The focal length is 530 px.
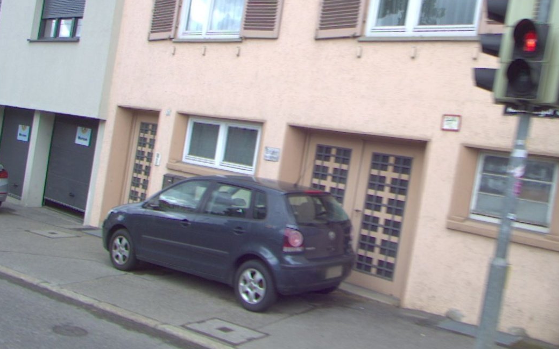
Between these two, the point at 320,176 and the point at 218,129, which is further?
the point at 218,129

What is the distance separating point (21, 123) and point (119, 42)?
5.06 m

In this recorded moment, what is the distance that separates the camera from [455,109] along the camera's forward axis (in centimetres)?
659

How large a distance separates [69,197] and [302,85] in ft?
24.5

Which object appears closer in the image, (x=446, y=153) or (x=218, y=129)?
(x=446, y=153)

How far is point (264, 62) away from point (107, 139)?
4.43 metres

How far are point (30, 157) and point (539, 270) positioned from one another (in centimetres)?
1208

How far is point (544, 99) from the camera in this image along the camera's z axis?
13.2 ft

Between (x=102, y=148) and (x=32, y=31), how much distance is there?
4.31 meters

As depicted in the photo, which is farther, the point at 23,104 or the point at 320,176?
the point at 23,104

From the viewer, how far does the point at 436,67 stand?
22.4 feet

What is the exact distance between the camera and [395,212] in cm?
736

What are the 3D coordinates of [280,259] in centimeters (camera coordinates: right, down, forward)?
(2, 93, 605)

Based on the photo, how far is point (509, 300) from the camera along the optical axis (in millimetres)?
5911

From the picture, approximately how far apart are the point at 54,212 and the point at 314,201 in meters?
8.27

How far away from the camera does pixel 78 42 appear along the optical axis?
40.5ft

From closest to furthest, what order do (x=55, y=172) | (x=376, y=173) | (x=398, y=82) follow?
(x=398, y=82)
(x=376, y=173)
(x=55, y=172)

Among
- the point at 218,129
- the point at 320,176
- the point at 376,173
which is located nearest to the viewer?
the point at 376,173

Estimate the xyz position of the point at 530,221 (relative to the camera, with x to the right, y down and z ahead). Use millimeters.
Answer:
(2987, 538, 6039)

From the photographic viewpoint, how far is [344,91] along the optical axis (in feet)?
25.4

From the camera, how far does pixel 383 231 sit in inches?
296

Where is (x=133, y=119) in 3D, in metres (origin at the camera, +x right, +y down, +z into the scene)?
(-3.03, -1.11, 11.56)

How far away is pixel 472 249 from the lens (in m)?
6.30
